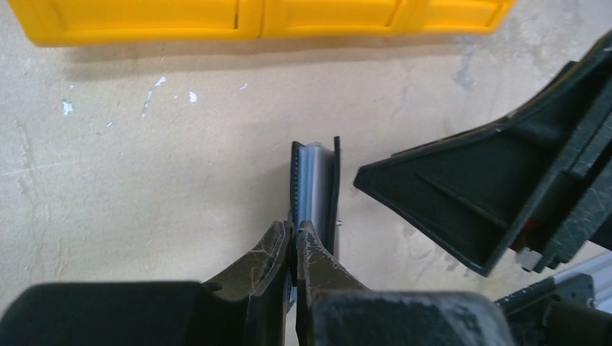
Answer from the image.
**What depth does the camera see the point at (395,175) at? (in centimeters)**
16.1 centimeters or so.

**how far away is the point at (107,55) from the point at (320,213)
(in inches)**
I'd say 6.4 inches.

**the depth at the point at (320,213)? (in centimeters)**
Close to 17.9 centimeters.

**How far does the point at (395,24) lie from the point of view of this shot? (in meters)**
Maybe 0.238 meters.

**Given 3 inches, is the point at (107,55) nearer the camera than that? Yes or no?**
no

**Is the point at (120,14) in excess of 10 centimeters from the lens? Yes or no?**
yes

